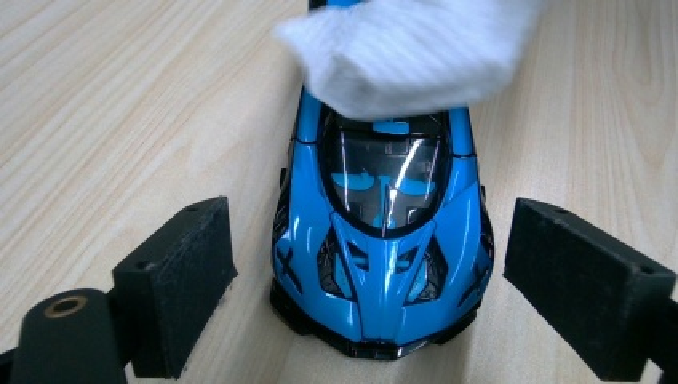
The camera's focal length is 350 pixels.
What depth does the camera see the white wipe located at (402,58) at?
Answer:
That's 100 millimetres.
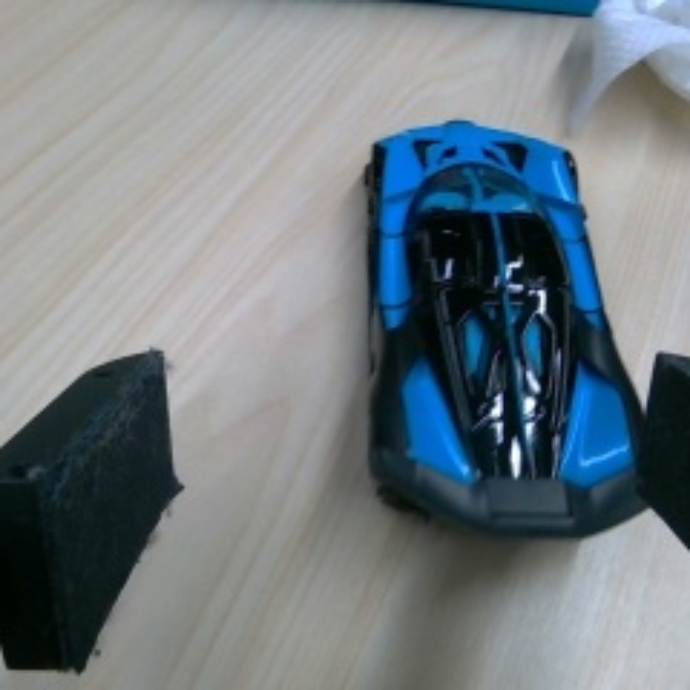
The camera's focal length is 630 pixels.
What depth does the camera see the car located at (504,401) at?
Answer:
That's 146 millimetres.
